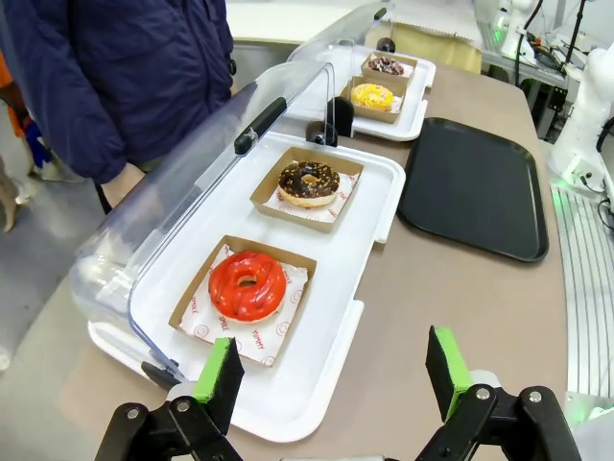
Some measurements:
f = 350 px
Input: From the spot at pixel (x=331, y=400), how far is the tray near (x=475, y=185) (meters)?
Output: The distance is about 0.442 meters.
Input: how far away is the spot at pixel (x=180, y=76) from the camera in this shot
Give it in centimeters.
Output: It's roughly 56.9 centimeters from the lens.
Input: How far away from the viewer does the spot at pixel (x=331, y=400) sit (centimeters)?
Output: 34.2 centimeters, roughly.
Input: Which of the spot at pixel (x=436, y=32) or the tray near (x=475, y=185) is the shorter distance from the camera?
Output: It looks like the tray near (x=475, y=185) is nearer.
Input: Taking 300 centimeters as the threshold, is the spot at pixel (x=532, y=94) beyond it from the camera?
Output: No.
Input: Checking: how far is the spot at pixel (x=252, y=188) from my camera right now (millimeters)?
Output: Estimated at 550 millimeters.
